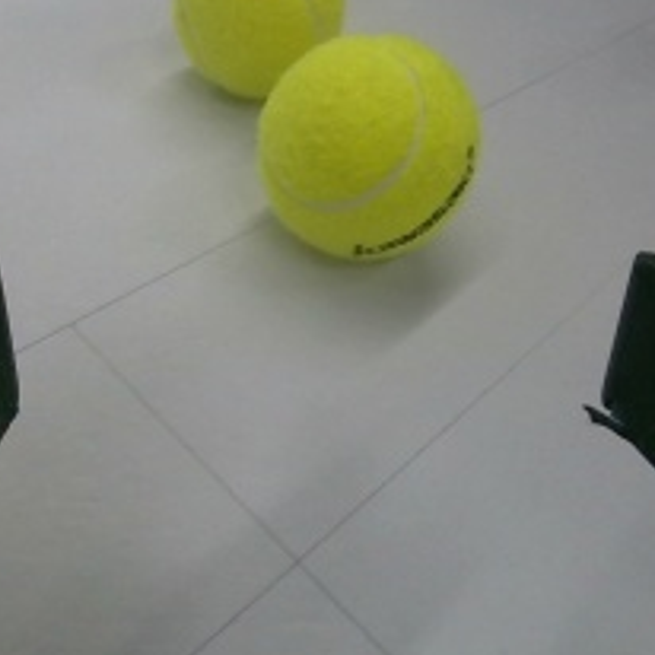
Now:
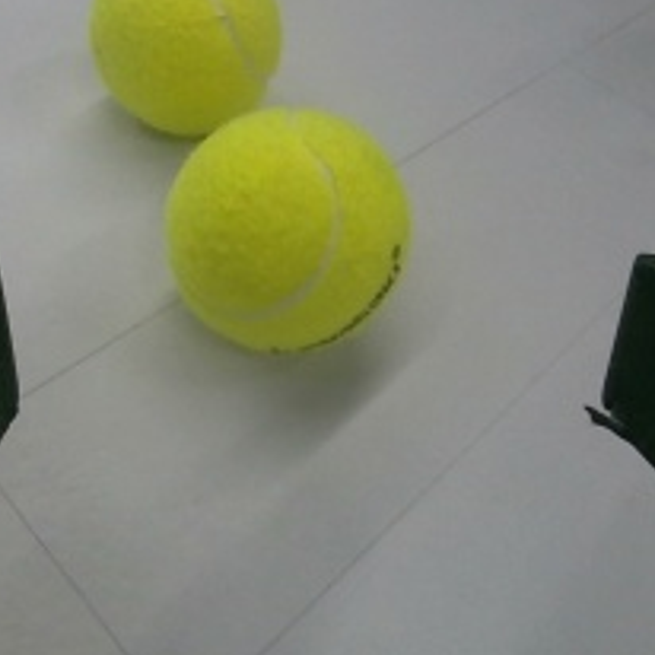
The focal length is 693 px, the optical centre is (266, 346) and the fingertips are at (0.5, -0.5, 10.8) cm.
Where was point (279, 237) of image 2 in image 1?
[372, 126]
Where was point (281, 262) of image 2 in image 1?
[373, 149]
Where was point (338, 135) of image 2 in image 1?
[418, 47]
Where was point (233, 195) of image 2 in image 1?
[330, 93]
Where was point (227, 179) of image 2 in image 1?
[324, 82]
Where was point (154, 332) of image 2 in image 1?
[238, 249]
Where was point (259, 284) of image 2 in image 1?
[352, 171]
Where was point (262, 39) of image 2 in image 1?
[330, 3]
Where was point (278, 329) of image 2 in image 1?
[365, 219]
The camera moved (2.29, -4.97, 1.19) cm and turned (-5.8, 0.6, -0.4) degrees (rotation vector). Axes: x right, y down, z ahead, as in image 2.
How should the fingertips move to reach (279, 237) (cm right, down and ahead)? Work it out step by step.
Match in image 1: (372, 126)
Lens distortion: small
With the camera's turn undone = (372, 126) rotated by (5.8, -0.6, 0.4) degrees = (370, 47)
Shift in y = 47 − 237 = -190 px
Pixels from centre = 47 − 346 = -299 px
Depth = (focal length × move down − pixels from centre × move ahead) ÷ shift = (693 × (-4.97) − (-299) × 1.19) ÷ (-190) = (-3444.21 − (-355.81)) ÷ (-190) = -3088.4 ÷ (-190) = 16.3 cm
Right of the camera = (x − centre x) × depth ÷ focal length = (279 − 266) × 16.3 ÷ 693 = 0.3 cm
Down from the camera = (y − centre y) × depth ÷ focal length = (237 − 346) × 16.3 ÷ 693 = -2.6 cm
From the fingertips = (right, down, depth) − fingertips = (0.3, -2.6, 16.3) − (0.5, -0.5, 10.8) = (-0.2, -2.1, 5.5) cm
Between the fingers? no
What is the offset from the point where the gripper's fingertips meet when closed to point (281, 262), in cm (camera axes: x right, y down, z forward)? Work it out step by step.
Match in image 1: (373, 149)
Lens distortion: small
With the camera's turn undone = (373, 149) rotated by (5.8, -0.6, 0.4) degrees = (371, 72)
Shift in y = 72 − 262 = -190 px
Pixels from centre = 72 − 346 = -274 px
Depth = (focal length × move down − pixels from centre × move ahead) ÷ shift = (693 × (-4.97) − (-274) × 1.19) ÷ (-190) = (-3444.21 − (-326.06)) ÷ (-190) = -3118.15 ÷ (-190) = 16.4 cm
Right of the camera = (x − centre x) × depth ÷ focal length = (281 − 266) × 16.4 ÷ 693 = 0.4 cm
Down from the camera = (y − centre y) × depth ÷ focal length = (262 − 346) × 16.4 ÷ 693 = -2.0 cm
From the fingertips = (right, down, depth) − fingertips = (0.4, -2.0, 16.4) − (0.5, -0.5, 10.8) = (-0.1, -1.5, 5.6) cm
Between the fingers? no
